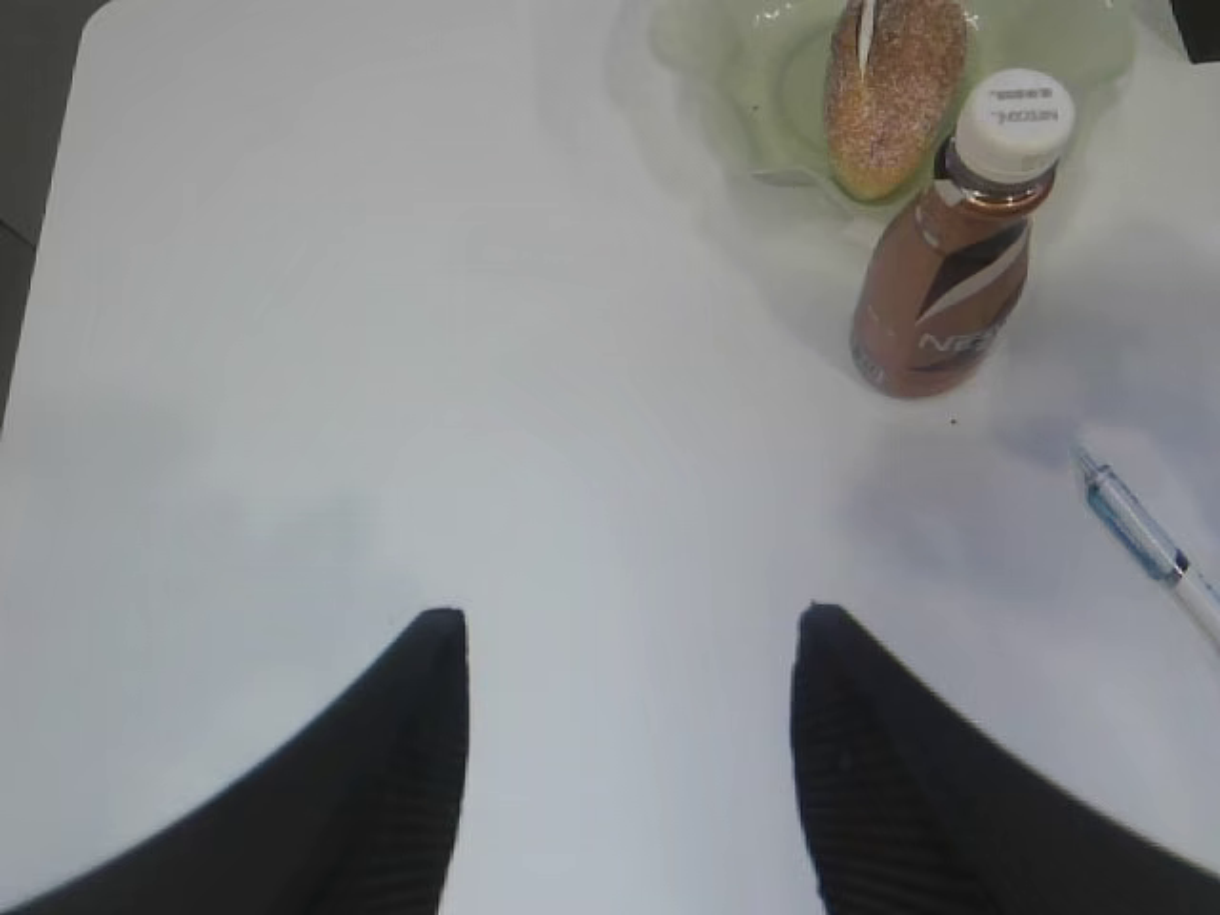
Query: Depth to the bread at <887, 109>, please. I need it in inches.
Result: 16.5 in or so.
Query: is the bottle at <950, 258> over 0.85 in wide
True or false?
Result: True.
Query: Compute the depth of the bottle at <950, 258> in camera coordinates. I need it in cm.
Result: Close to 32.6 cm.
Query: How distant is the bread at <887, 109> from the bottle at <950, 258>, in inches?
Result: About 4.9 in apart.
